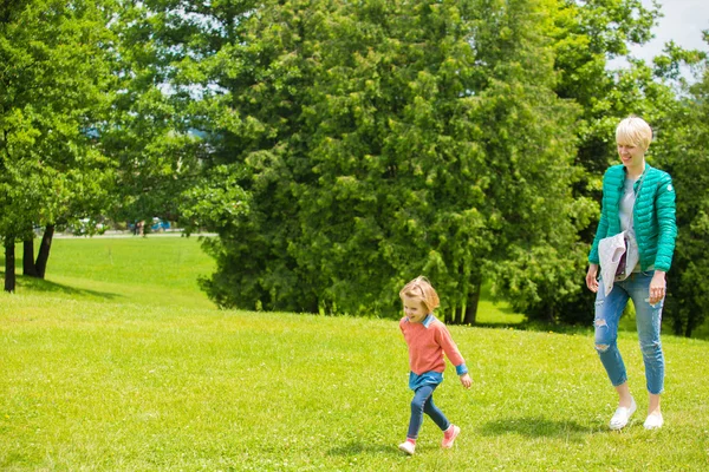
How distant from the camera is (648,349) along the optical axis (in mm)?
7465

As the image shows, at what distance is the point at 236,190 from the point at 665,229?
21.5 metres

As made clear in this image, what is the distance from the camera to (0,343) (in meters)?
12.8

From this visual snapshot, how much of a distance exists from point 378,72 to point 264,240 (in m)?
6.77

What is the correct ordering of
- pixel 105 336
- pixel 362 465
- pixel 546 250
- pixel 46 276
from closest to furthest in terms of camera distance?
pixel 362 465, pixel 105 336, pixel 546 250, pixel 46 276

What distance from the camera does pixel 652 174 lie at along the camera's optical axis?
729 centimetres

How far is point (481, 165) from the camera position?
25688 millimetres

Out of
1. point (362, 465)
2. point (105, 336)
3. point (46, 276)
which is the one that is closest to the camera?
point (362, 465)

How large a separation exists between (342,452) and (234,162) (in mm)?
22914

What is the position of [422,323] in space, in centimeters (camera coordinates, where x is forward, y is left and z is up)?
(703, -58, -75)

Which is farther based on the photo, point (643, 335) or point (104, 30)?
point (104, 30)

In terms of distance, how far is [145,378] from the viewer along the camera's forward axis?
1052 cm

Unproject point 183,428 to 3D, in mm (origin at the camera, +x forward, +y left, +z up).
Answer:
(8148, 1682, -1904)

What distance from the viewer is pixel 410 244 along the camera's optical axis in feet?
85.5

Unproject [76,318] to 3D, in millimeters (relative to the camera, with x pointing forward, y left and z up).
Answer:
(16312, 5489, -1620)

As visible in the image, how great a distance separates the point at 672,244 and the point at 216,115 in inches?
867

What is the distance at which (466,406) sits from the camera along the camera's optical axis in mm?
9109

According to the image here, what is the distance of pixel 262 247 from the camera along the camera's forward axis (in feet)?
96.7

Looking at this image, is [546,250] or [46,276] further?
[46,276]

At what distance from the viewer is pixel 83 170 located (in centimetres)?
2756

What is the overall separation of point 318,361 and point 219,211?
16.0 m

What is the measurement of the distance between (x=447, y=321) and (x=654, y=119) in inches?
428

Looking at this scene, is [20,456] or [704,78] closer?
[20,456]
